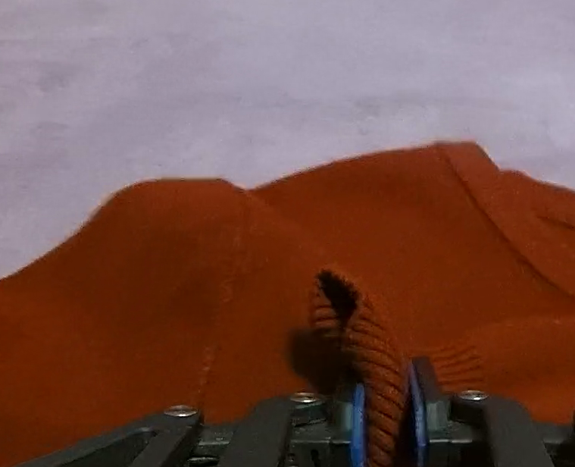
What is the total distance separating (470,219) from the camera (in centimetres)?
20.8

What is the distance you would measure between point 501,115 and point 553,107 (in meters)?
0.042

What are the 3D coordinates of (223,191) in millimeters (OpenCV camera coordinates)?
(-22, -14, 194)

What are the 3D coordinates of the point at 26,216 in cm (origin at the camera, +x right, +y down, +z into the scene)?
(-10.3, -0.6, 20.5)

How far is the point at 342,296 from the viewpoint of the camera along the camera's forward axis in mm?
145

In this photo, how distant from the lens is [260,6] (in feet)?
1.080

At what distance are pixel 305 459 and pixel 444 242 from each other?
0.396 feet

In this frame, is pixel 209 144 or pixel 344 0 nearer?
pixel 209 144

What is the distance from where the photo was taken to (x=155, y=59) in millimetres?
281

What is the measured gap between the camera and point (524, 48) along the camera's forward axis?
0.338m

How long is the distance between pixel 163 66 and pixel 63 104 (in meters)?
0.057

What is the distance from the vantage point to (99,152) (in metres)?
0.231

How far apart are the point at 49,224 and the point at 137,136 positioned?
5.9 cm

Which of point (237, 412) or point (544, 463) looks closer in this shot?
point (544, 463)

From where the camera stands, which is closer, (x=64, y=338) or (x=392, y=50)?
(x=64, y=338)

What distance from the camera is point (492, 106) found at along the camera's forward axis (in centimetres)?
28.4

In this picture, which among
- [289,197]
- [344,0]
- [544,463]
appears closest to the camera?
[544,463]

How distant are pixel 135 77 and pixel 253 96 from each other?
2.39 inches

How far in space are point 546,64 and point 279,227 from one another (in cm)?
24.0

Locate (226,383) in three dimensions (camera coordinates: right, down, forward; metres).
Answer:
(-0.018, 0.041, 0.155)

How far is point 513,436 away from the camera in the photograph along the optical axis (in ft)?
0.275

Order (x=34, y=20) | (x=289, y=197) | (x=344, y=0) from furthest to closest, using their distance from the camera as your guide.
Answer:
(x=344, y=0)
(x=34, y=20)
(x=289, y=197)

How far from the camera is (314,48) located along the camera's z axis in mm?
303
